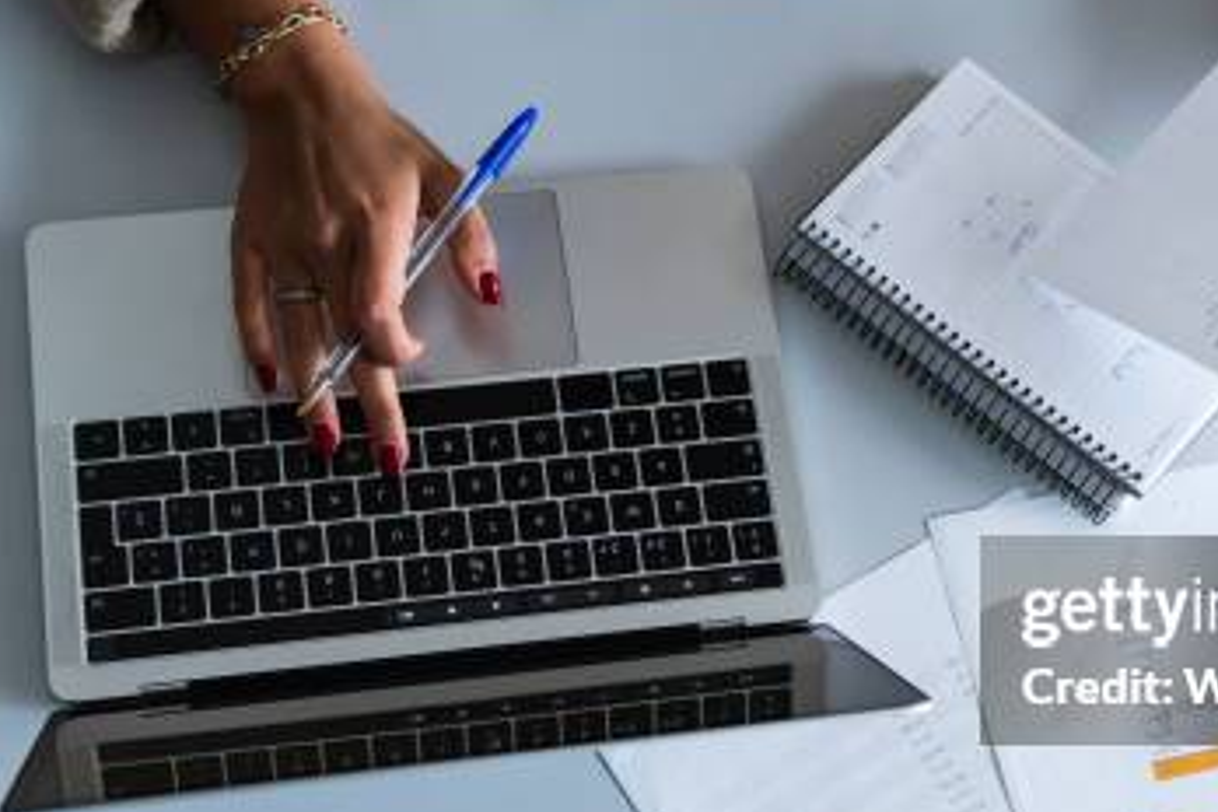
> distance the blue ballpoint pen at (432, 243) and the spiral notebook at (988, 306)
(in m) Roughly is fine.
0.2
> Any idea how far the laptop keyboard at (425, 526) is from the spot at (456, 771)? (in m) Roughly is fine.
0.1
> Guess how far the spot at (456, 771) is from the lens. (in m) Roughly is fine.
1.3
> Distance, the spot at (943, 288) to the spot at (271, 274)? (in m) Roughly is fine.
0.3
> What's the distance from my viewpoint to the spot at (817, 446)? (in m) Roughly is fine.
1.4
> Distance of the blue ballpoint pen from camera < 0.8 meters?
no
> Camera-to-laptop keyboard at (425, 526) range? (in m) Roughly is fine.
1.3
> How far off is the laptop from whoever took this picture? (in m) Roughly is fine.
1.3
